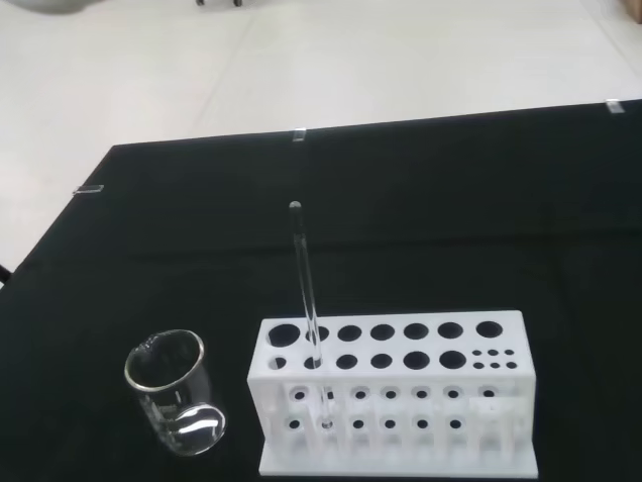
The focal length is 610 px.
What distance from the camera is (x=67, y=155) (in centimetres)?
251.1

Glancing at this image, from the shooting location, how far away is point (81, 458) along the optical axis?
1.893 ft

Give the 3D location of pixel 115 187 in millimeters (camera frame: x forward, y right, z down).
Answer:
(987, -326, -85)

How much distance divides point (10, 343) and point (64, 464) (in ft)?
0.694

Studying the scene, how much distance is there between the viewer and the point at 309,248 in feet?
2.578

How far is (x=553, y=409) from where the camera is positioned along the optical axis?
0.545 meters

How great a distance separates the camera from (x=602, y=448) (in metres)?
0.509

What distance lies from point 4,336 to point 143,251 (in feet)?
0.636

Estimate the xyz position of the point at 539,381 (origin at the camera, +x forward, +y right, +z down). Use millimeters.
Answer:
(571, 201, 130)

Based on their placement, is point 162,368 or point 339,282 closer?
point 162,368

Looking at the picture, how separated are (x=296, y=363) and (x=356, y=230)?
319 mm

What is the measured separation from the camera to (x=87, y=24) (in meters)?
4.189

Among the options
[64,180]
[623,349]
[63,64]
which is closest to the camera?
[623,349]

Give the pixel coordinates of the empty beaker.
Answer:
[175,392]

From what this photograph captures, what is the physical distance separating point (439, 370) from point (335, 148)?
22.46 inches

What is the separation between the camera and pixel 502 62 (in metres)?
2.913

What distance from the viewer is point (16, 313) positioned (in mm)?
764

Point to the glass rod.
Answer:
(306,301)

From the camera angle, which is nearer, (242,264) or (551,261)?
(551,261)

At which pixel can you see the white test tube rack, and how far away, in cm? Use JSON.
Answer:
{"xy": [397, 397], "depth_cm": 50.3}
